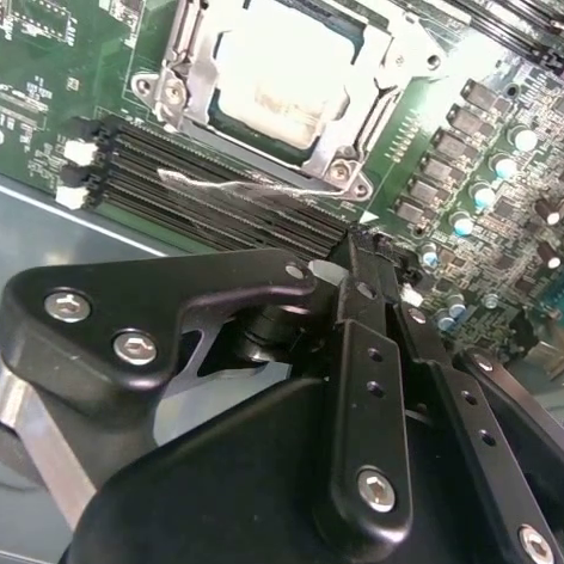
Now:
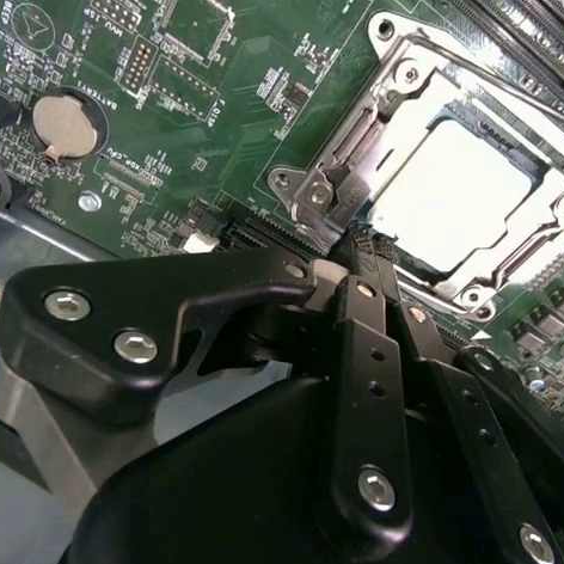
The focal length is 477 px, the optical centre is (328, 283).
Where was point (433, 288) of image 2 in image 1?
[303, 170]
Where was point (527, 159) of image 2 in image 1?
[347, 23]
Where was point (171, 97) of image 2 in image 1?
[31, 23]
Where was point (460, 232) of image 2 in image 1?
[305, 106]
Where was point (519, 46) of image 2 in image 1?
out of view
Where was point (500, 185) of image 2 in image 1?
[325, 52]
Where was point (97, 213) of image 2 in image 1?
[2, 146]
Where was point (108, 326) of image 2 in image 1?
on the gripper
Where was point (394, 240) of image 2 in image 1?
[249, 124]
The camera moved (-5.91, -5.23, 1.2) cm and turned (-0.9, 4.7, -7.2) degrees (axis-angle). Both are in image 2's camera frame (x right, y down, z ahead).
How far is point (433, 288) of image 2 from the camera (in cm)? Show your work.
Same point in image 1: (303, 170)
Lens distortion: small
With the camera's turn undone = (303, 170) rotated by (0.9, -4.7, 7.2) degrees = (278, 157)
Parallax in x = 278 - 433 = -155 px
Pixels from centre = 278 - 328 = -50 px
Depth = (focal length · move right - pixels from centre · move ahead) / parallax = (477 · (-5.91) - (-50) · 1.2) / (-155) = (-2819.07 - (-60)) / (-155) = -2759.07 / (-155) = 17.8 cm
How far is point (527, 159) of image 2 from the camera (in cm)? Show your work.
Same point in image 1: (347, 23)
Lens distortion: small
With the camera's turn undone = (347, 23) rotated by (0.9, -4.7, 7.2) degrees = (341, 16)
Parallax in x = 341 - 527 = -186 px
Pixels from centre = 341 - 328 = 13 px
Depth = (focal length · move right - pixels from centre · move ahead) / parallax = (477 · (-5.91) - 13 · 1.2) / (-186) = (-2819.07 - 15.6) / (-186) = -2834.67 / (-186) = 15.2 cm
